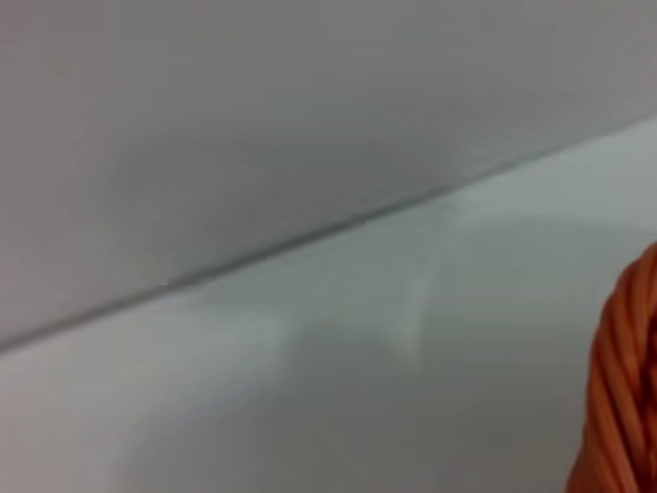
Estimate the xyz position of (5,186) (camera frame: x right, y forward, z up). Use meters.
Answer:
(-0.084, 0.250, 0.015)

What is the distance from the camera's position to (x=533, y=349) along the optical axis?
0.30m

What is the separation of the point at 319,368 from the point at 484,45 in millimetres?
117

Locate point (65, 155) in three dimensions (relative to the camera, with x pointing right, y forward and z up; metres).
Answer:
(-0.067, 0.246, 0.023)

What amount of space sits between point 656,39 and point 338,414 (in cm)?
15.3

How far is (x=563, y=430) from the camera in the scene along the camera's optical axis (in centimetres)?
29.4

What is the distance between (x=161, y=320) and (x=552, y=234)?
0.14 m

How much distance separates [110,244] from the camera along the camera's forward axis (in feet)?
0.95

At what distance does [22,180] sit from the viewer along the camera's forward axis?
0.822ft

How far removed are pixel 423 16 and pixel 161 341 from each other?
14.4 cm

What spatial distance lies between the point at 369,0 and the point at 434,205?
117mm

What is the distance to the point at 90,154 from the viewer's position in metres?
0.25

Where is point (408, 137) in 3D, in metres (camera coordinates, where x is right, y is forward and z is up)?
(0.024, 0.289, 0.034)

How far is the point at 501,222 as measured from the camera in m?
0.33

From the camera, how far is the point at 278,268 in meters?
0.32

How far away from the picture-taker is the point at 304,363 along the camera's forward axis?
310 mm

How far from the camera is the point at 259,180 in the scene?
28.5cm

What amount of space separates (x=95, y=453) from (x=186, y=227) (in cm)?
7.9
